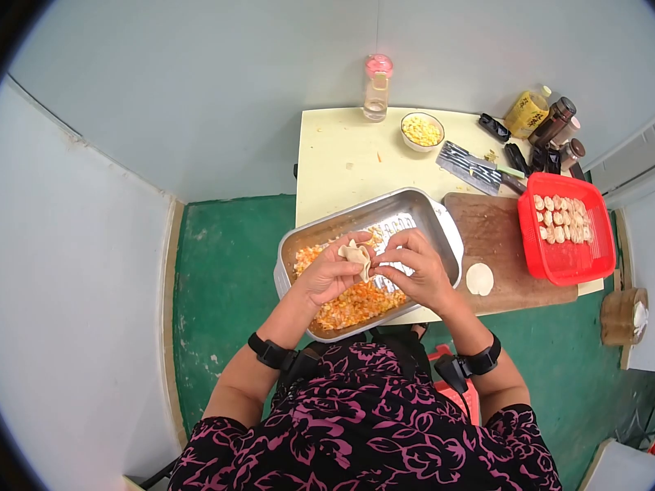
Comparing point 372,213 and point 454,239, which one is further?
point 372,213

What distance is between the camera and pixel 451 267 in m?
0.492

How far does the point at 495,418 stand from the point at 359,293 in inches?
13.96

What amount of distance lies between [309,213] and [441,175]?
13.75 inches

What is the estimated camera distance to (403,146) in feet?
1.986

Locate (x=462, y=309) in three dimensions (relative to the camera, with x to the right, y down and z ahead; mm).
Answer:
(177, 85, 291)

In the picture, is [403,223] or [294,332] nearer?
[294,332]

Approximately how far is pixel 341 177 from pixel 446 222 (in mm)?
273

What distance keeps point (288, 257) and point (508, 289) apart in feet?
1.716

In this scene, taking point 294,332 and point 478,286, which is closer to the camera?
point 294,332

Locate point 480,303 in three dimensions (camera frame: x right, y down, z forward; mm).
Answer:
(343, 133, 485)

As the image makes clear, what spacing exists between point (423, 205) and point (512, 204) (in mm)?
265

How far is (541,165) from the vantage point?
0.538 m

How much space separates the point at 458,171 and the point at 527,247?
0.268 meters

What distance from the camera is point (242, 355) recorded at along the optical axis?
331mm

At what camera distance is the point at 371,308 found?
499mm

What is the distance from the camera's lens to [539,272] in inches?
16.31

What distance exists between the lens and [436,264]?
0.912 feet

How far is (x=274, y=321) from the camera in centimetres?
34.9

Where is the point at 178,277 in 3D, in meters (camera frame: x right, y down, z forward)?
(-0.903, 0.189, 1.324)

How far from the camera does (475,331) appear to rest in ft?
0.937
